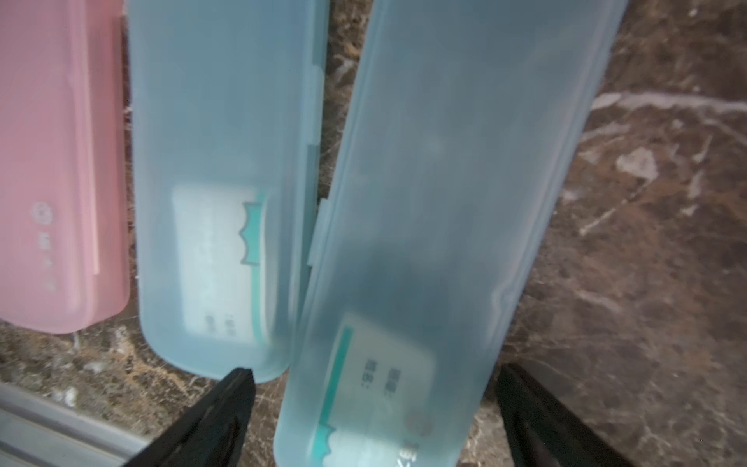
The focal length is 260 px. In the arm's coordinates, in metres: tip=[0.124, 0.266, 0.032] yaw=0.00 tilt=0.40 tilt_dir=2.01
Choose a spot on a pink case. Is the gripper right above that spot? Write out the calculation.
Pink case: pixel (63, 229)
Going straight down, the gripper lands at: (375, 371)
Error right in the picture: about -0.137 m
Error up in the picture: about 0.051 m
Picture right, in the arm's axes = (cos(yaw), sin(yaw)) = (cos(0.00), sin(0.00)) = (1.000, 0.000)
Picture up, in the arm's axes = (-sin(yaw), cos(yaw)) = (0.000, 1.000)
Move = error right * picture right + error up * picture up = -0.137 * (1.000, 0.000) + 0.051 * (0.000, 1.000) = (-0.137, 0.051) m
Target = tip + move = (0.124, 0.266) + (-0.137, 0.051) = (-0.013, 0.317) m
Length of the move = sqrt((-0.137)^2 + 0.051^2) = 0.146 m
Lined up (within 0.02 m)? 0.146 >= 0.02, so no
